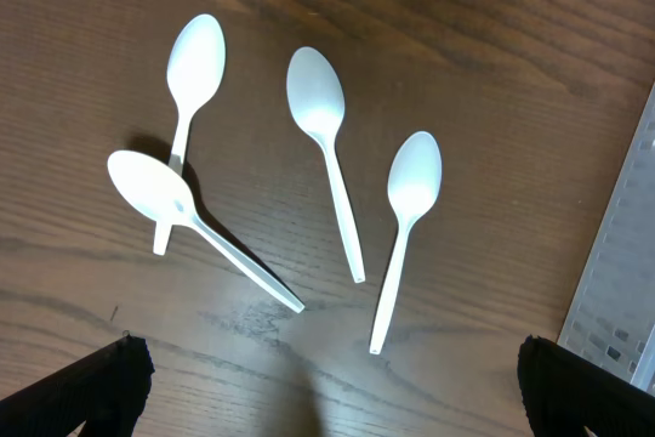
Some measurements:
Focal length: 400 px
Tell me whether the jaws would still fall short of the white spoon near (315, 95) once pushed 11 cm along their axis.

Yes

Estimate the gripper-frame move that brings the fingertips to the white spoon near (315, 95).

0.9 cm left; 3.0 cm up; 20.5 cm forward

